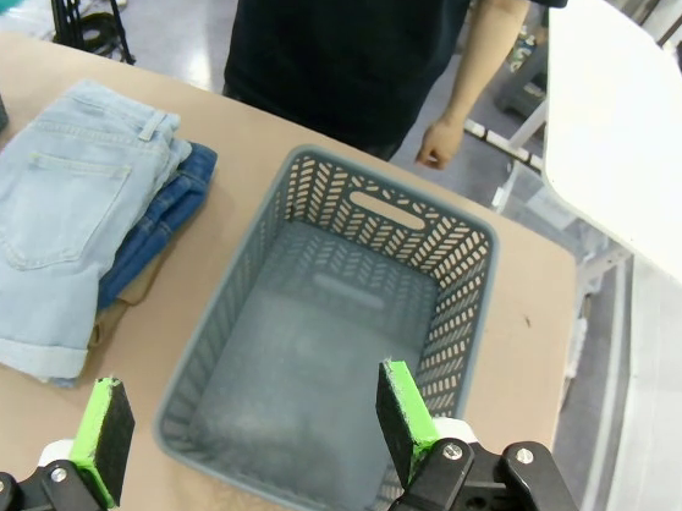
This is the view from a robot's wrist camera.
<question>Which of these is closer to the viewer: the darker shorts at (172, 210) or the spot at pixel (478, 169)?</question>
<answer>That's the darker shorts at (172, 210).</answer>
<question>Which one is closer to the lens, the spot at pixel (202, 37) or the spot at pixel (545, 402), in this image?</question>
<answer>The spot at pixel (545, 402) is nearer the lens.</answer>
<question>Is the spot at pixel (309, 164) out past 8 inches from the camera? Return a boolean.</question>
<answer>True</answer>
